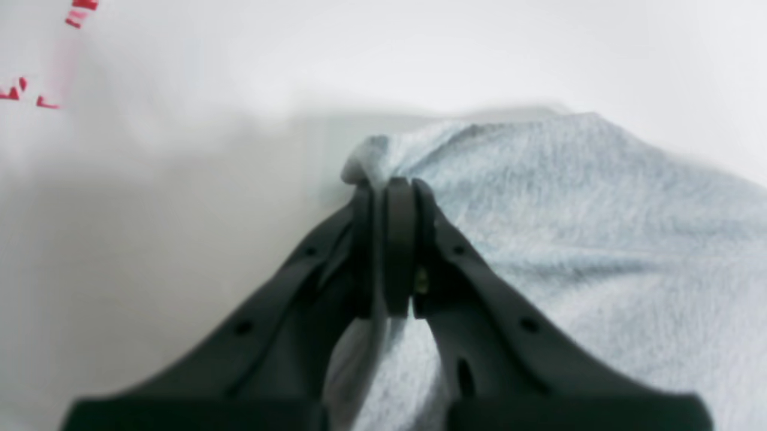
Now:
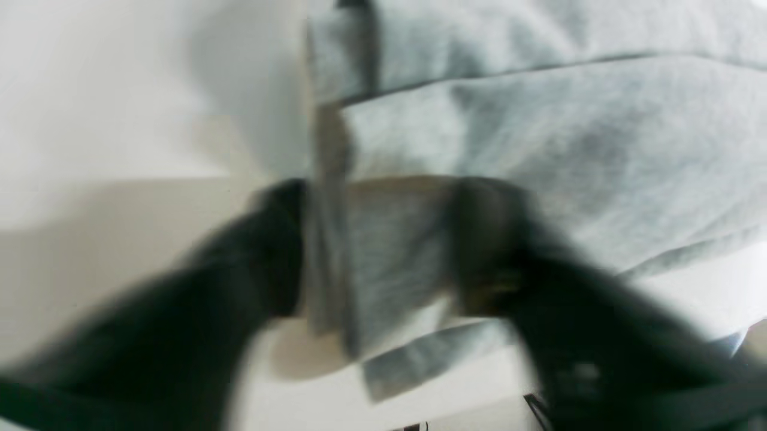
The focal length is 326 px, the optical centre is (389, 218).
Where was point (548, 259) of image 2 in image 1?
on the gripper
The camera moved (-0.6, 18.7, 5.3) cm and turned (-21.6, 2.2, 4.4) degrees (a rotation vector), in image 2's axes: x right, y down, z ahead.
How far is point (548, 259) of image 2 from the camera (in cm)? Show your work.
In image 1: it moves with the camera, so can't triangulate
Depth ≈ 7.4 cm
